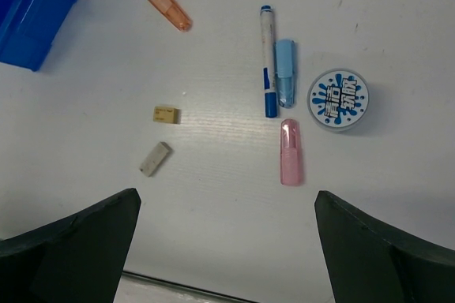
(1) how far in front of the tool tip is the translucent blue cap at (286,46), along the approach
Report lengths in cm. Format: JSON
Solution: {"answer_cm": 27.5}
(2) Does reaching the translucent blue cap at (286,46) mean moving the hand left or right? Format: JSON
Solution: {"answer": "right"}
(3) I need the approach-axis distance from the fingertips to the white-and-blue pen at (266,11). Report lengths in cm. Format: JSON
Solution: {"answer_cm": 31.8}
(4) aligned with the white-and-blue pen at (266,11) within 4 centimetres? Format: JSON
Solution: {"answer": false}
